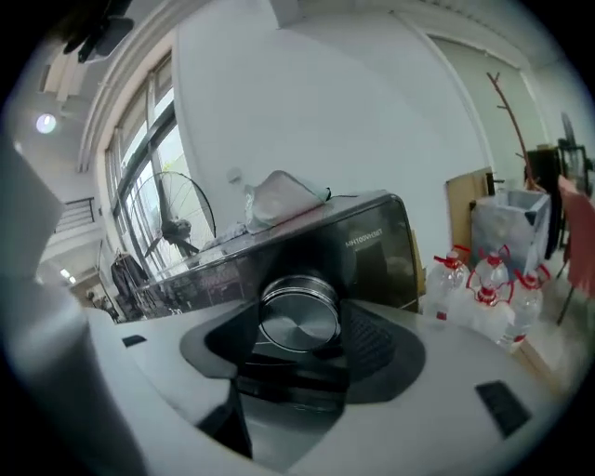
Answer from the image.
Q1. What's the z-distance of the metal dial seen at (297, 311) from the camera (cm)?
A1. Looking through the camera, the metal dial seen at (297, 311) is about 8.6 centimeters away.

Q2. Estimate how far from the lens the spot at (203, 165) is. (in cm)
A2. The spot at (203, 165) is at a depth of 94.3 centimeters.

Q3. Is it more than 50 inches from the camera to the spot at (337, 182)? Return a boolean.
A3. false

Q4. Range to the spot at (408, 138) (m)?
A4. From the lens, the spot at (408, 138) is about 0.681 meters away.

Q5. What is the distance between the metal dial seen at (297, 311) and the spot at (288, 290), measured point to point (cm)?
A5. From the metal dial seen at (297, 311) to the spot at (288, 290) it is 1.7 centimeters.

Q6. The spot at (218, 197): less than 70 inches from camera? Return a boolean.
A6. true

